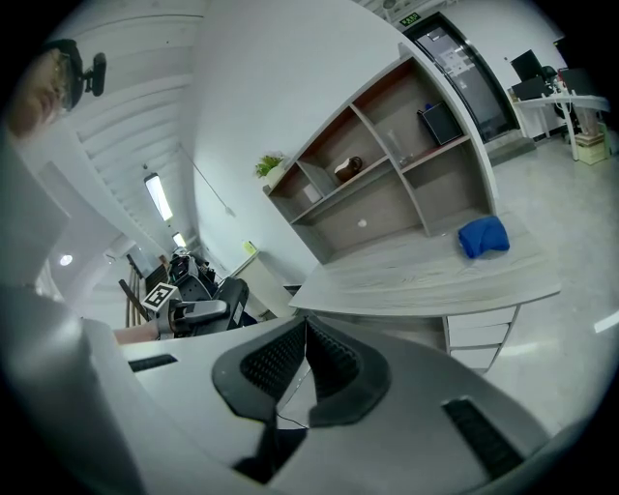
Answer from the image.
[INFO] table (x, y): (427, 276)
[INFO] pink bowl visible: no
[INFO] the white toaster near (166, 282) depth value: white toaster not found
